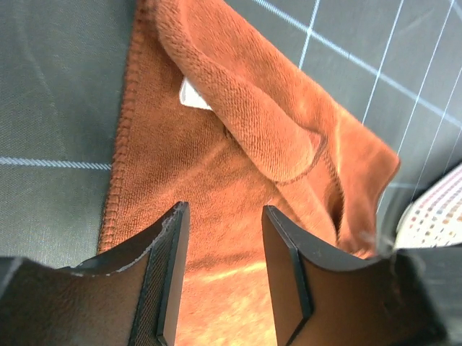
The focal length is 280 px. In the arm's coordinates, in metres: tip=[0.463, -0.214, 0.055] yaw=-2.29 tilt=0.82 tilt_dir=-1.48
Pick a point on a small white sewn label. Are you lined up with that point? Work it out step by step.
Small white sewn label: at (190, 97)
Where the gripper would land if it went straight down: (191, 189)
Offset right in the image ~ -0.007 m
Offset up in the image ~ 0.056 m
Image right, in the arm's axes = (cos(yaw), sin(yaw)) = (cos(-2.29), sin(-2.29)) = (-0.659, -0.752)
Image up, in the arm's axes = (-sin(yaw), cos(yaw)) = (0.752, -0.659)
Move = offset right * image right + offset up * image up = -0.007 * (-0.659, -0.752) + 0.056 * (0.752, -0.659) = (0.047, -0.032) m
Goal = tip + move = (0.463, -0.214) + (0.047, -0.032) = (0.510, -0.246) m
Distance to move = sqrt(0.047**2 + (-0.032)**2) = 0.057 m
Lined up (within 0.02 m)? 0.057 >= 0.02, so no
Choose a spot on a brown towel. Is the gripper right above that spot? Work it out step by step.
Brown towel: at (276, 143)
Where the gripper would land if it went straight down: (191, 189)
Offset right in the image ~ 0.037 m
Offset up in the image ~ 0.030 m
Image right, in the arm's axes = (cos(yaw), sin(yaw)) = (cos(-2.29), sin(-2.29)) = (-0.659, -0.752)
Image up, in the arm's axes = (-sin(yaw), cos(yaw)) = (0.752, -0.659)
Move = offset right * image right + offset up * image up = 0.037 * (-0.659, -0.752) + 0.030 * (0.752, -0.659) = (-0.002, -0.048) m
Goal = tip + move = (0.463, -0.214) + (-0.002, -0.048) = (0.461, -0.262) m
Distance to move = sqrt((-0.002)**2 + (-0.048)**2) = 0.048 m
Lined up (within 0.02 m)? 0.048 >= 0.02, so no
